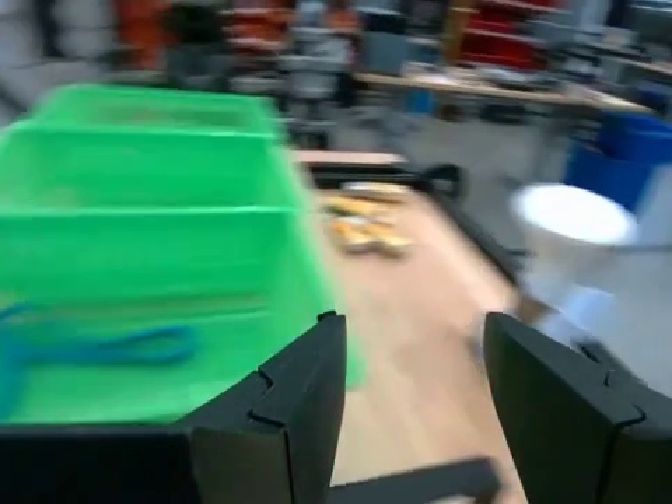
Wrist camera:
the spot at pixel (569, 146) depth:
315.9 cm.
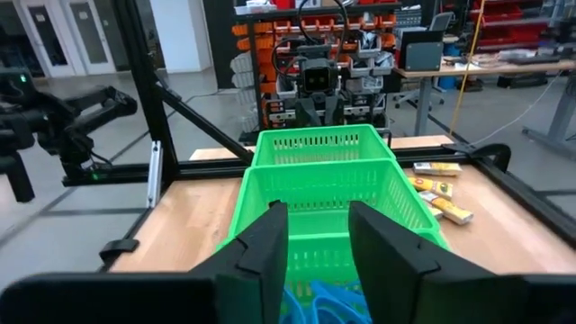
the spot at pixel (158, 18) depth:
466.9 cm.
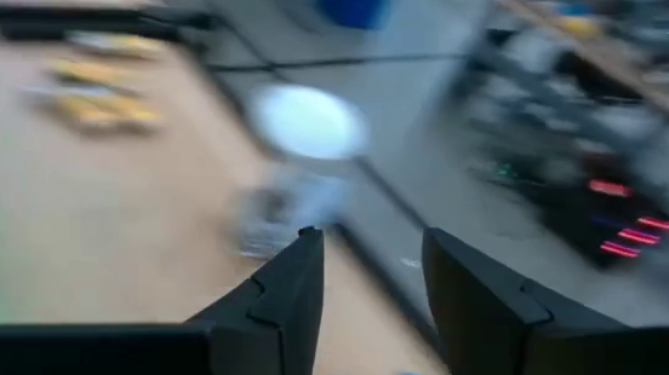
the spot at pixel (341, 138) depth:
34.1 cm.
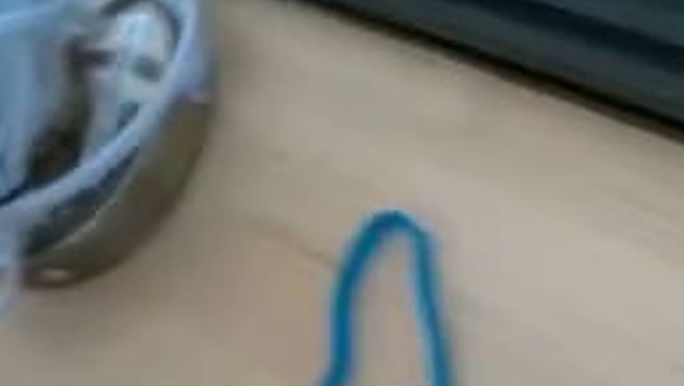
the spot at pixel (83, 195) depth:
24.0 cm.
